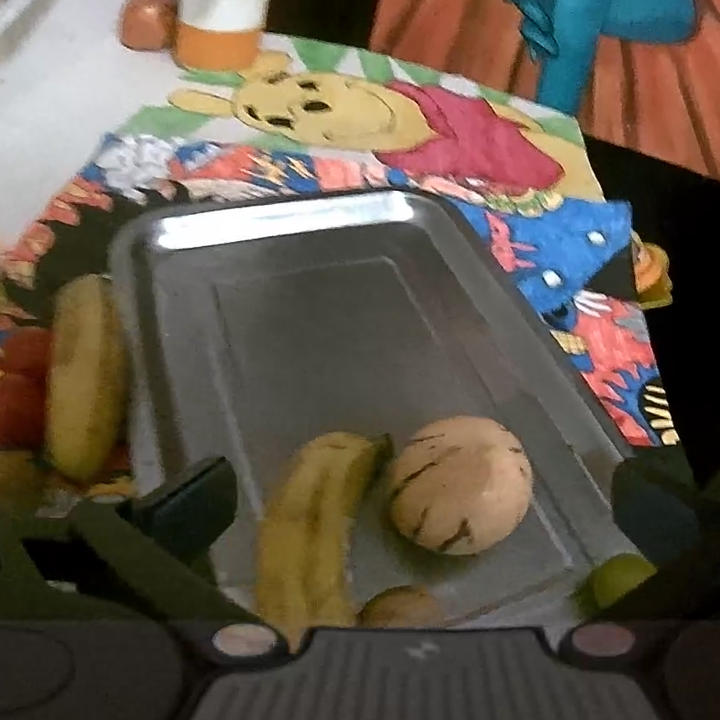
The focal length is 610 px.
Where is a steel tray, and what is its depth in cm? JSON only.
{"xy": [336, 305], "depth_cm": 31.4}
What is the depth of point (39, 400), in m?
0.201
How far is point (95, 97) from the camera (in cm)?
42.7
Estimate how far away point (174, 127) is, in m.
0.414
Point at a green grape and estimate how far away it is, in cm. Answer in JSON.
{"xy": [616, 578], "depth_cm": 21.0}
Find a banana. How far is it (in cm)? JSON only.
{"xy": [308, 527], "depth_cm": 18.8}
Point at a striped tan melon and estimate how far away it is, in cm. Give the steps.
Location: (460, 486)
Opposite edges: (413, 543), (508, 429)
Size in pixels = sqrt((508 - 413)**2 + (543 - 429)**2) = 148 px
Real size ~ 5.4 cm
Distance from the camera = focal length * real size / size in pixels = 610 * 5.4 / 148 = 22.3 cm
